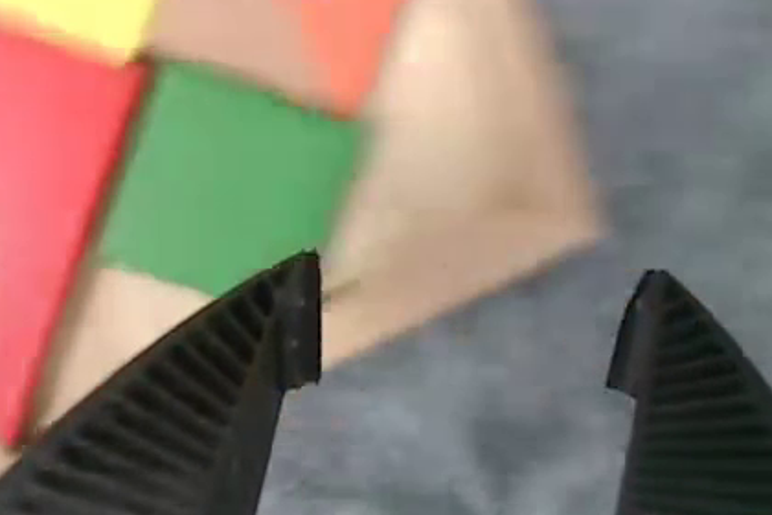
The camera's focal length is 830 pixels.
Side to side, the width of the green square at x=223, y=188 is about 0.04 meters.
